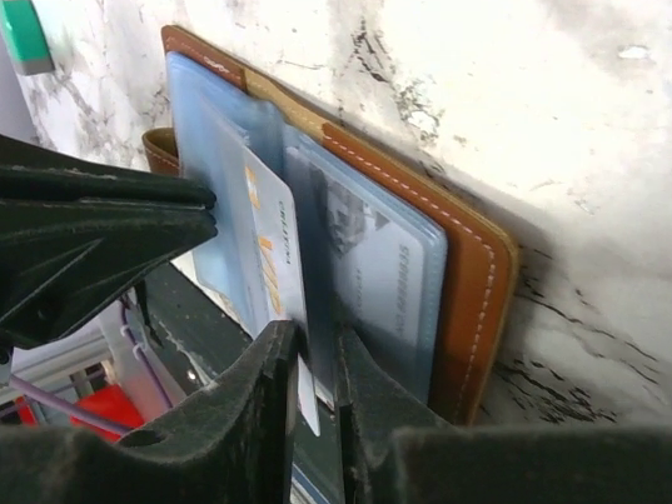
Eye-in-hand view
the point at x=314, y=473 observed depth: 0.23 m
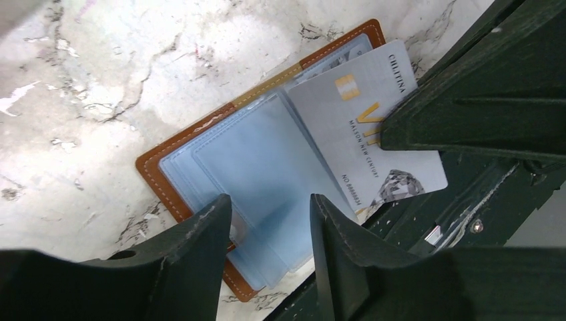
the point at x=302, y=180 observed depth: 0.17 m
